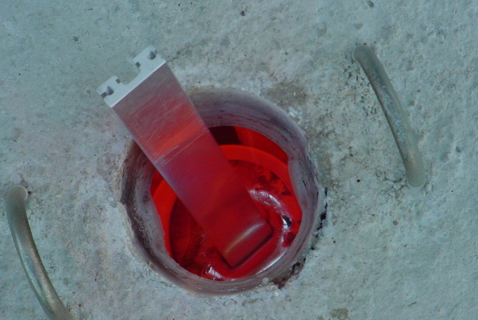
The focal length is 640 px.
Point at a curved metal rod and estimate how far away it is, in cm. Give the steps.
Pixel: (393, 115)
Edge pixels: (362, 45), (423, 184)
Span in pixels = √((423 - 362)² + (184 - 45)²) = 152 px
Real span ≈ 9.5 cm
Depth = focal length · real span / span in pixels = 640 · 9.5 / 152 = 40.0 cm
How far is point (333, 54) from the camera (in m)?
0.449
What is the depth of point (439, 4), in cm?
45.7
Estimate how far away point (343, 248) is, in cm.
44.1
